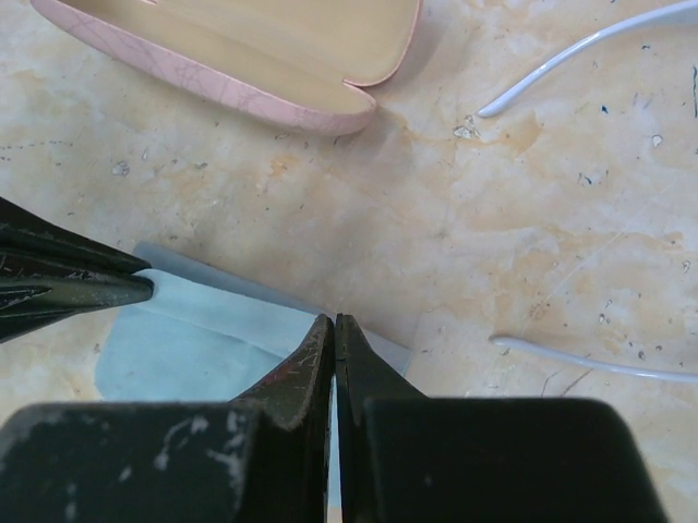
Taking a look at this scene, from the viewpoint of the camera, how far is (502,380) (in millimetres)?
180

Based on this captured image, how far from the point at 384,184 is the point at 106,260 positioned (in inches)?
4.71

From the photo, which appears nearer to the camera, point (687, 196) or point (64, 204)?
point (687, 196)

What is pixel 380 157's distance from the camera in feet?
0.657

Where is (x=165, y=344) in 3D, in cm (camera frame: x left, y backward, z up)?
(8.6, -19.8, -3.7)

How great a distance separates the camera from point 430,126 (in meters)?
0.200

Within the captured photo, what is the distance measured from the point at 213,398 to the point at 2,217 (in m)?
0.107

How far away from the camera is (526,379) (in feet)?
0.587

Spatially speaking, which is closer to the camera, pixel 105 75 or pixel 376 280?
pixel 376 280

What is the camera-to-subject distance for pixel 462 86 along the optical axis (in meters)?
0.200

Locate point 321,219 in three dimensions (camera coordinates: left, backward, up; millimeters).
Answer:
(13, -199, 21)

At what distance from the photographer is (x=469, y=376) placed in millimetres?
182

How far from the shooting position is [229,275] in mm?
200

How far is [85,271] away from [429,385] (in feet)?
0.462

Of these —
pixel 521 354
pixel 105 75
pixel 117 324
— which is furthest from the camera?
pixel 105 75

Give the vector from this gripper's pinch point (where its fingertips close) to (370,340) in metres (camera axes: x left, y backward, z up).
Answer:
(-0.013, -0.040, -0.013)

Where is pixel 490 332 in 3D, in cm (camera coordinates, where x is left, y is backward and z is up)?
(-6.1, -18.3, -2.9)

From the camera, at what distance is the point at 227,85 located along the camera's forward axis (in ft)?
0.516

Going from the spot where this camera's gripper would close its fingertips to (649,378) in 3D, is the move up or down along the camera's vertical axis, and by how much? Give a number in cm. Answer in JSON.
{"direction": "down", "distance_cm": 2.7}

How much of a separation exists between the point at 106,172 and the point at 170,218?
4.5cm

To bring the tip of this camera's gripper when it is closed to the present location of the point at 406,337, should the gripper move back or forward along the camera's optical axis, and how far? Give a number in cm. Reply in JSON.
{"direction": "forward", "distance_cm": 3.8}

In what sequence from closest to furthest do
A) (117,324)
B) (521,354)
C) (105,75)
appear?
(521,354) < (117,324) < (105,75)

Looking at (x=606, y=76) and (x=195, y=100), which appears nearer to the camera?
(x=606, y=76)

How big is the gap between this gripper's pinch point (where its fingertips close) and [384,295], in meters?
0.047

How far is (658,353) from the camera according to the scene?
174 mm

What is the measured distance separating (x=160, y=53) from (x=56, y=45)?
11.9cm

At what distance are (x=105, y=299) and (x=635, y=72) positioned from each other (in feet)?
0.807
